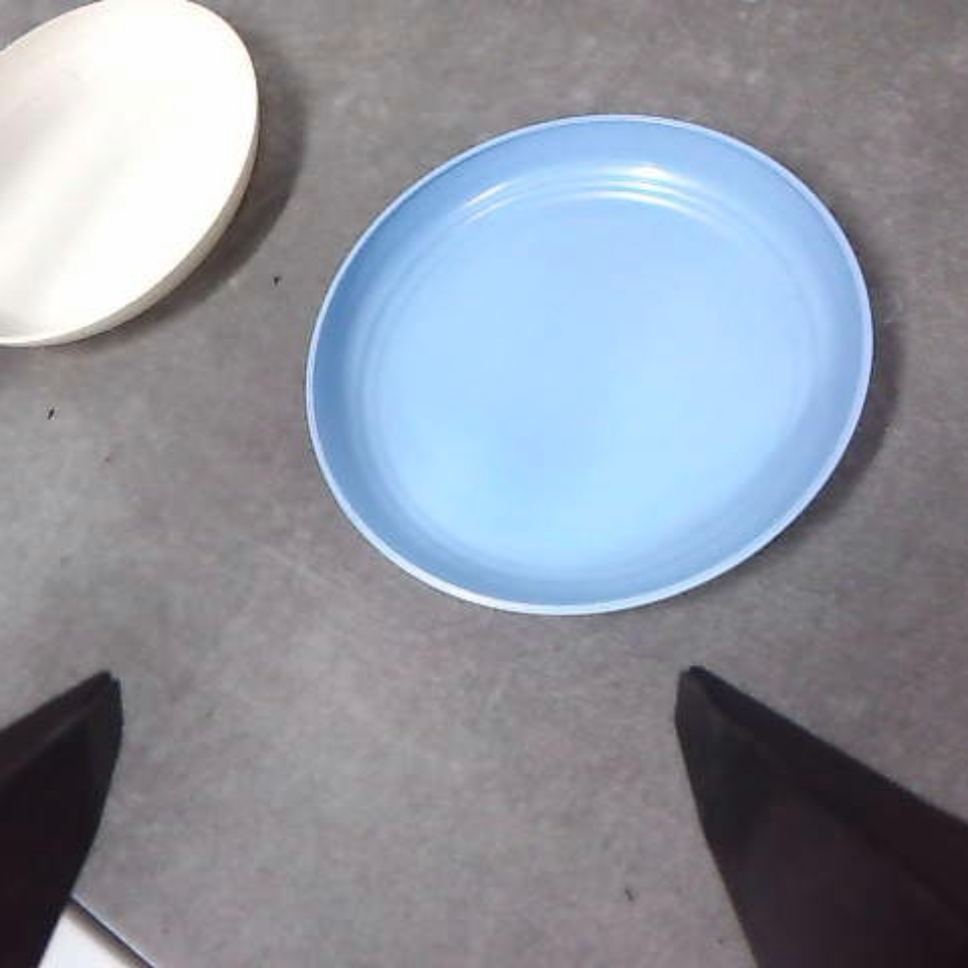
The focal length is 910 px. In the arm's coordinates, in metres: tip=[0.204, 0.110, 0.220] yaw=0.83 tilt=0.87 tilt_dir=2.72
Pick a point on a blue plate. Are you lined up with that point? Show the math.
Blue plate: at (591, 361)
Where the gripper would land if lowered straight down: (605, 826)
Offset right in the picture ≈ 0.010 m
Offset up in the picture ≈ 0.164 m
Picture right, in the arm's axes = (cos(yaw), sin(yaw)) = (cos(0.83), sin(0.83)) = (0.675, 0.738)
Picture up, in the arm's axes = (-sin(yaw), cos(yaw)) = (-0.738, 0.675)
Move = offset right × picture right + offset up × picture up = 0.010 × (0.675, 0.738) + 0.164 × (-0.738, 0.675) = (-0.114, 0.118) m
New position = tip + move = (0.204, 0.110) + (-0.114, 0.118) = (0.090, 0.228) m
Length of the move = √((-0.114)² + 0.118²) = 0.164 m
Lined up (within 0.02 m)? 0.164 ≥ 0.02, so no
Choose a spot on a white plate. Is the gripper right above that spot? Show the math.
White plate: at (75, 180)
Where the gripper would land if lowered straight down: (605, 826)
Offset right in the picture ≈ -0.237 m
Offset up in the picture ≈ 0.309 m
Picture right, in the arm's axes = (cos(yaw), sin(yaw)) = (cos(0.83), sin(0.83)) = (0.675, 0.738)
Picture up, in the arm's axes = (-sin(yaw), cos(yaw)) = (-0.738, 0.675)
Move = offset right × picture right + offset up × picture up = -0.237 × (0.675, 0.738) + 0.309 × (-0.738, 0.675) = (-0.388, 0.034) m
New position = tip + move = (0.204, 0.110) + (-0.388, 0.034) = (-0.184, 0.144) m
Length of the move = √((-0.388)² + 0.034²) = 0.389 m
Lined up (within 0.02 m)? 0.389 ≥ 0.02, so no
